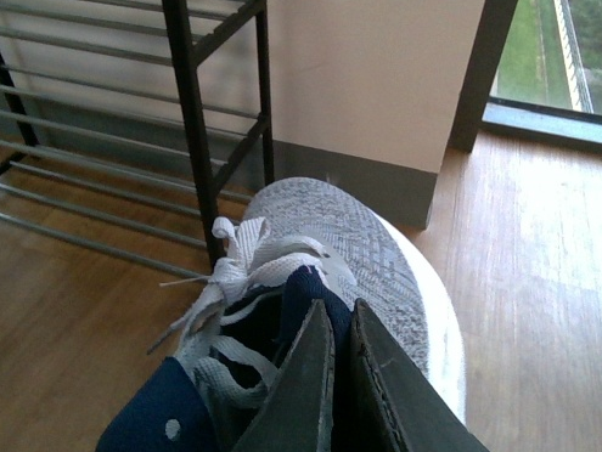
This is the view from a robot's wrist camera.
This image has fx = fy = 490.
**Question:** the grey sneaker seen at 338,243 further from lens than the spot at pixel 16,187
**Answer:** No.

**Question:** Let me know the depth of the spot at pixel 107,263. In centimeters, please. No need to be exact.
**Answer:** 85 cm.

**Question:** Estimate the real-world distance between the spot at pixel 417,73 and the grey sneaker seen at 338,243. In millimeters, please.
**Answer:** 549 mm.

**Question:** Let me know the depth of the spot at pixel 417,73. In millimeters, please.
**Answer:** 640 mm.

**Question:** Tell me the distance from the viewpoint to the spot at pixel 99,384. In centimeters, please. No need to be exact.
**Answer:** 66 cm.

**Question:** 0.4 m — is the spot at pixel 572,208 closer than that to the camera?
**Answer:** No.

